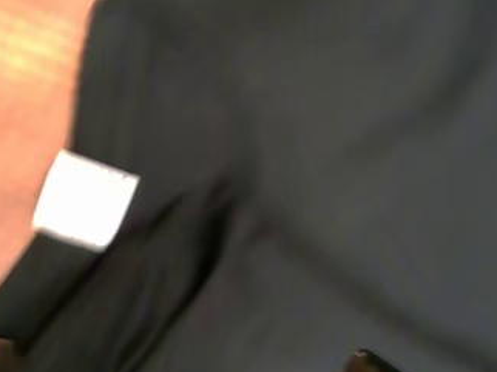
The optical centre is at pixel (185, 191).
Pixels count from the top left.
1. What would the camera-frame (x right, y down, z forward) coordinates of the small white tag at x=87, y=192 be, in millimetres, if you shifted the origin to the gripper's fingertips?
[-43, -33, 131]
